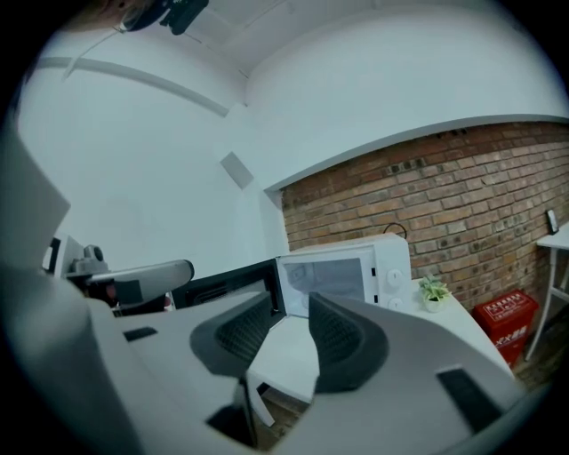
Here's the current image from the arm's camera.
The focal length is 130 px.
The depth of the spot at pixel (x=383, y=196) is 57.3 cm.
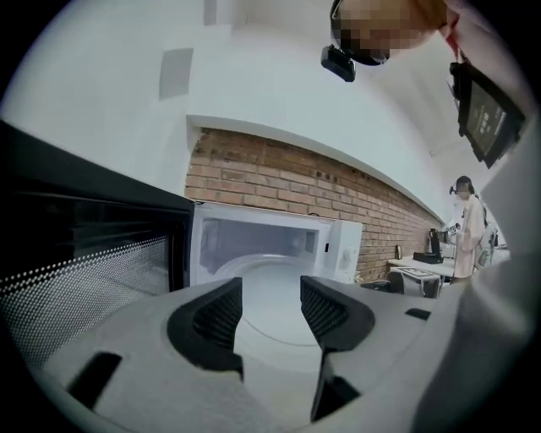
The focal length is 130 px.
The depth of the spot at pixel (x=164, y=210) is 13.2 cm.
